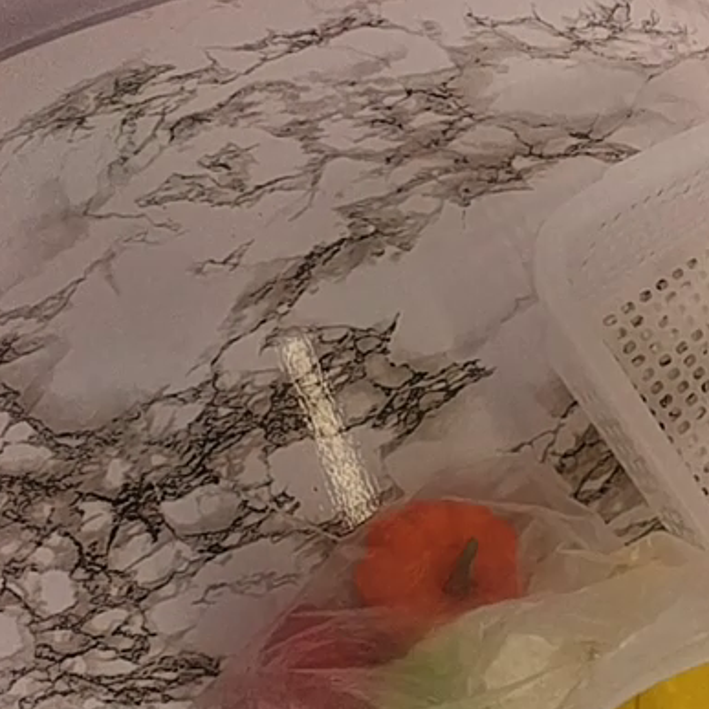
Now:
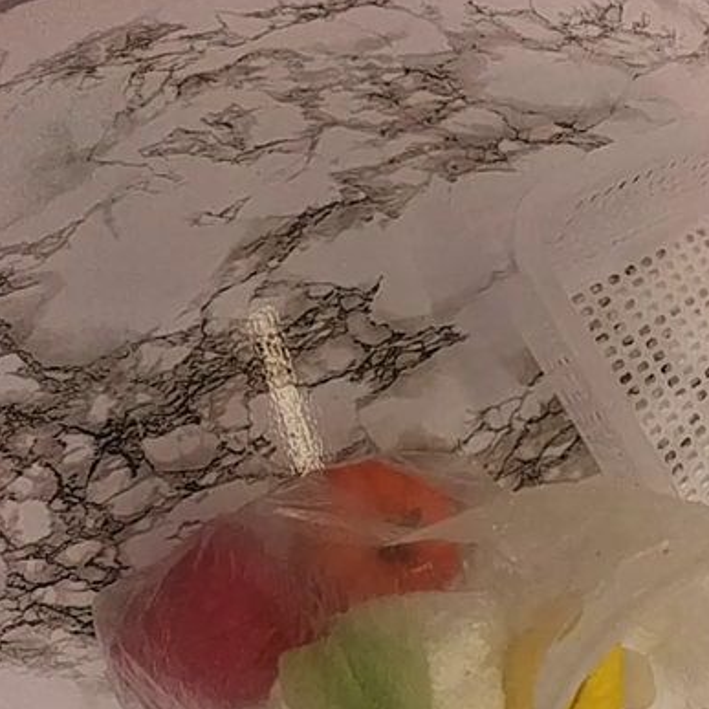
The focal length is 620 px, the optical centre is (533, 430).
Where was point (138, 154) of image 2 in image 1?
[134, 205]
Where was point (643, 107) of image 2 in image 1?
[661, 108]
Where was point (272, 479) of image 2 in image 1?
[297, 535]
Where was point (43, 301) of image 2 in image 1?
[49, 365]
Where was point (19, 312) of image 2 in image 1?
[26, 378]
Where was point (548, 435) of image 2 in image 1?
[586, 468]
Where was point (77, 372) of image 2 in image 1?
[89, 437]
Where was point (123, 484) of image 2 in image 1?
[145, 550]
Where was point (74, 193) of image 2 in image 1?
[72, 250]
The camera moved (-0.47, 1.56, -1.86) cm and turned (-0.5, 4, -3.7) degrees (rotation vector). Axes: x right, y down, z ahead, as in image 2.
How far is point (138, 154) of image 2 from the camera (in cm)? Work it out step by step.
Match in image 1: (134, 205)
Lens distortion: too large to triangulate
Depth ≈ 27.5 cm
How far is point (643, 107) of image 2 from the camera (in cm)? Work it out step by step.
Match in image 1: (661, 108)
Lens distortion: too large to triangulate
Depth ≈ 43.0 cm
